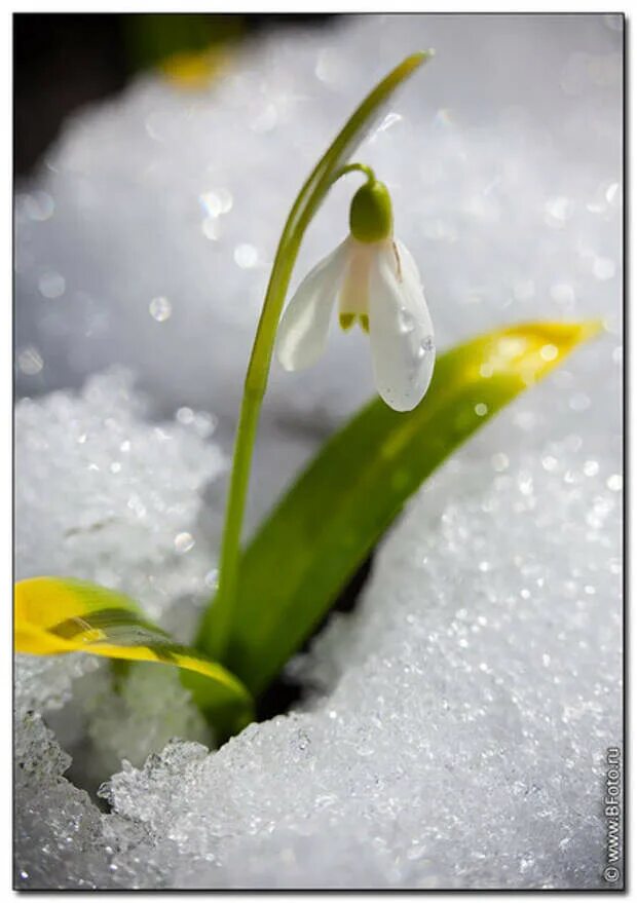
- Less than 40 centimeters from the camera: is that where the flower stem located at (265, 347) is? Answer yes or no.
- yes
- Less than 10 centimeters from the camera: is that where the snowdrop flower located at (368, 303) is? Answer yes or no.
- no
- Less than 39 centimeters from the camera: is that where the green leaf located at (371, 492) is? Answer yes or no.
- yes
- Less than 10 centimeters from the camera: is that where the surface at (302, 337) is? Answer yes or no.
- no
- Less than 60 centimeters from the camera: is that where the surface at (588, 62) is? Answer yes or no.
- yes
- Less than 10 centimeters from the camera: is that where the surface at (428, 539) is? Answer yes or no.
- no
